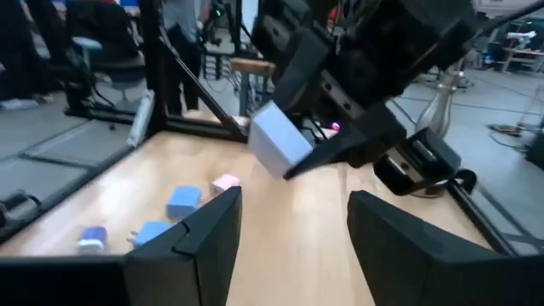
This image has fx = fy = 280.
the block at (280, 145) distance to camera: 15 centimeters
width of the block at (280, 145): 3 centimeters
